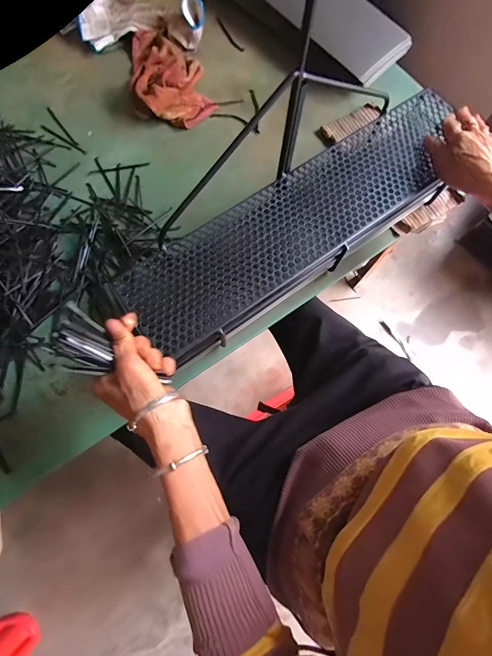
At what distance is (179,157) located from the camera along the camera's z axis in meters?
0.611

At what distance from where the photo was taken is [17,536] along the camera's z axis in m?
0.925

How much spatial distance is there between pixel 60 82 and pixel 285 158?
513mm

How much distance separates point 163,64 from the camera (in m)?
0.599

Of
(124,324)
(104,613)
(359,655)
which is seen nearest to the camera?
(359,655)

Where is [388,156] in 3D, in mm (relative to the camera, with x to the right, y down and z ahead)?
(243, -292, 556)

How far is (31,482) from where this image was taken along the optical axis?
45.5cm

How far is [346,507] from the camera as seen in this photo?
343 millimetres

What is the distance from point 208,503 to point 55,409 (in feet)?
1.007

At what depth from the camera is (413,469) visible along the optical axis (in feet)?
0.951

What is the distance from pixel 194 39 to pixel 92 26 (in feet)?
0.671

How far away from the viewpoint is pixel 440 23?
1.209 m

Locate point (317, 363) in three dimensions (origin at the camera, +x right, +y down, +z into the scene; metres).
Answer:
(0.120, 0.059, 0.547)

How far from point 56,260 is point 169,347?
23.1cm

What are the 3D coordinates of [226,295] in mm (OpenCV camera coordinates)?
(-33, -56, 557)

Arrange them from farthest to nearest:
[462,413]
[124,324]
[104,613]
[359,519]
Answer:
[104,613] > [462,413] > [124,324] > [359,519]

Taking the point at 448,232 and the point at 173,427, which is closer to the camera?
the point at 173,427

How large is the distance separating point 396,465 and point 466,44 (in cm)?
165.2

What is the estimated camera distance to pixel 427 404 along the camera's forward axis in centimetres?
43.6

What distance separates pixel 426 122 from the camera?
1.731 ft

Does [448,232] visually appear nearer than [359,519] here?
No

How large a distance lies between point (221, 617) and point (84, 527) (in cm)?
93.4

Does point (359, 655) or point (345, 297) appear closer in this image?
point (359, 655)
